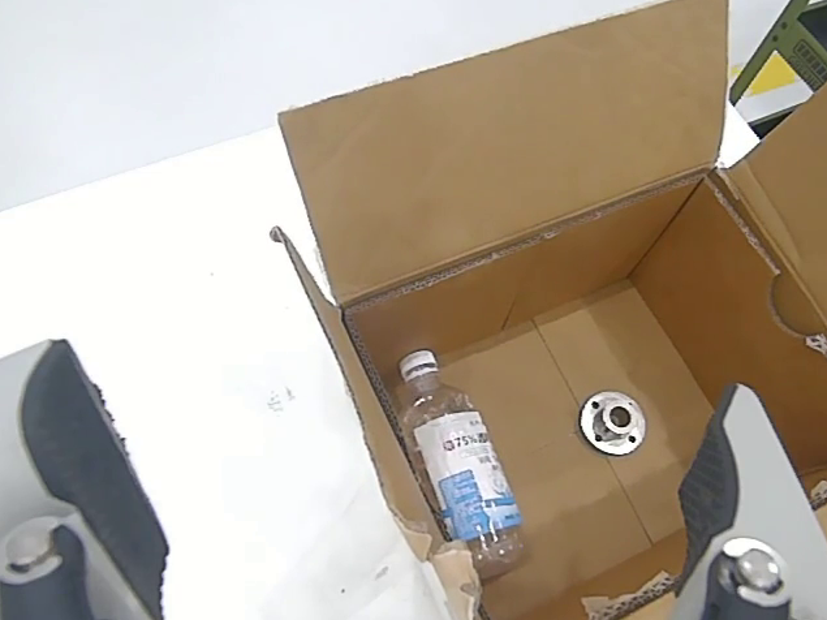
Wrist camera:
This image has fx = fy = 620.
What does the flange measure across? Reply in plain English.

Approximately 5.9 cm.

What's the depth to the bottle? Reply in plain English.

That's 45.0 cm.

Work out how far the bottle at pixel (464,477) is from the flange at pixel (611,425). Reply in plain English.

Around 16.2 cm, point to point.

